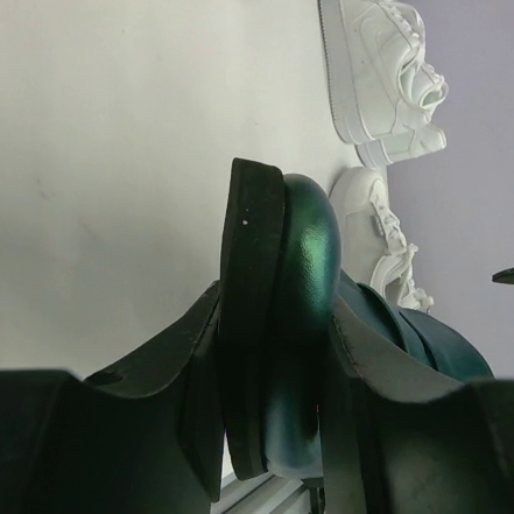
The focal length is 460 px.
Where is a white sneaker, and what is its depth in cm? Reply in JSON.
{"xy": [386, 93], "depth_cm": 55.1}
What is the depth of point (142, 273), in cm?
28.9
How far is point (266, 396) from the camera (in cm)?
10.7
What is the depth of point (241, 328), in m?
0.101
